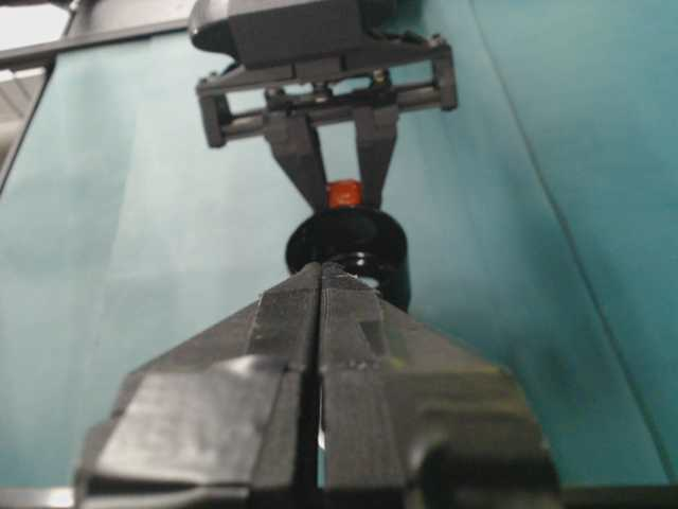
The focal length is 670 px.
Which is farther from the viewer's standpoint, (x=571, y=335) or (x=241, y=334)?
(x=571, y=335)

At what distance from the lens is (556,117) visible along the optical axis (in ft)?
1.839

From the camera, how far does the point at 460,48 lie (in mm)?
657

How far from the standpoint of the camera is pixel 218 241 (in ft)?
1.682

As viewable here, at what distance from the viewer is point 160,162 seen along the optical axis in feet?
1.949

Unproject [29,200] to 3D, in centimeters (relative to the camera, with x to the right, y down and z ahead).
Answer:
(-28.7, -7.5, 58.3)

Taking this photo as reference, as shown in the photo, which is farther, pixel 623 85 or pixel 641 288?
pixel 623 85

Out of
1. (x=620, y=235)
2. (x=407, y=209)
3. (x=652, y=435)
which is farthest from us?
(x=407, y=209)

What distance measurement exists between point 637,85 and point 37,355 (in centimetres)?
53.3

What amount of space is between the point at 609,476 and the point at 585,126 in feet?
1.024

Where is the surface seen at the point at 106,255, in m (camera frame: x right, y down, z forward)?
(-0.194, -0.024, 0.520)

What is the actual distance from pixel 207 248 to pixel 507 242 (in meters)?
0.225

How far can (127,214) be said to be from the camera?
550mm

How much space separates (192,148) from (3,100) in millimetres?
279

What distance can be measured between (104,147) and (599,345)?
47.4 cm

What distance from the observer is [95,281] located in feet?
1.645

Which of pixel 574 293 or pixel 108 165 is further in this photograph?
pixel 108 165

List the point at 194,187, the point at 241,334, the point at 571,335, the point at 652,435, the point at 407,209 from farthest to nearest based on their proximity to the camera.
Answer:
the point at 194,187, the point at 407,209, the point at 571,335, the point at 652,435, the point at 241,334

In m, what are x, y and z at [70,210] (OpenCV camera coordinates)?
(-0.242, -0.064, 0.565)

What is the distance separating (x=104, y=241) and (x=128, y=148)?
125 mm

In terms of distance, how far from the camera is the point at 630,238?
18.00 inches

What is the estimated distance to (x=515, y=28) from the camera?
669 mm

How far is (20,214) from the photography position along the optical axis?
570mm
